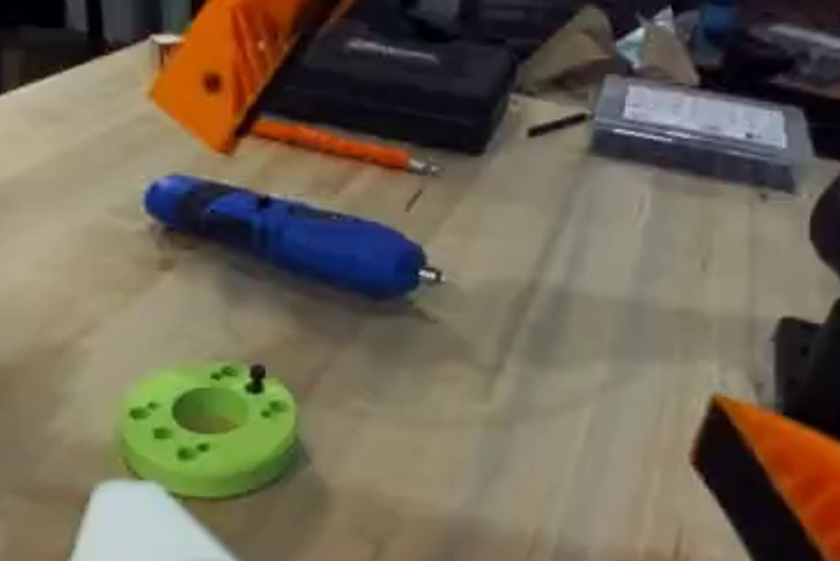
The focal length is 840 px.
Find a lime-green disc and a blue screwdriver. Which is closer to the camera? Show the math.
Lime-green disc: at (211, 435), depth ≈ 40.1 cm
Blue screwdriver: at (328, 245), depth ≈ 53.7 cm
Compare the depths: 40.1 < 53.7
Closer: lime-green disc
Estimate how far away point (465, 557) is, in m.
0.378
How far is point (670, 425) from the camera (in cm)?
47.0
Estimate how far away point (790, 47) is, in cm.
138.5
